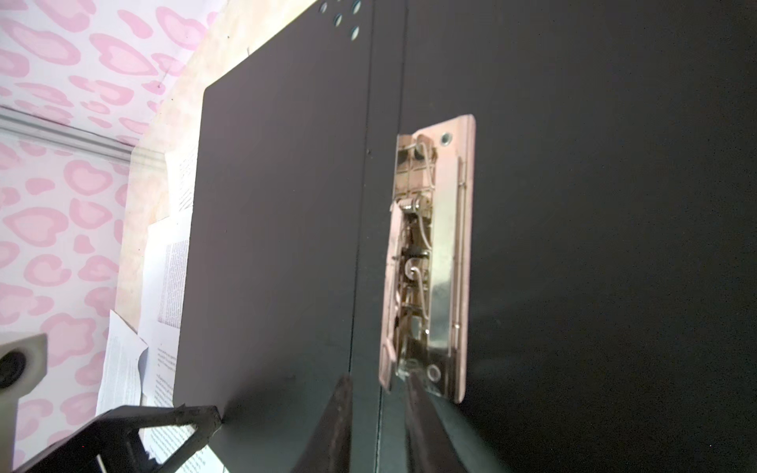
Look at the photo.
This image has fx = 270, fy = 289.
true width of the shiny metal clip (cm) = 3.3
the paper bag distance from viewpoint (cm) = Not in this picture
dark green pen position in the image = Not found
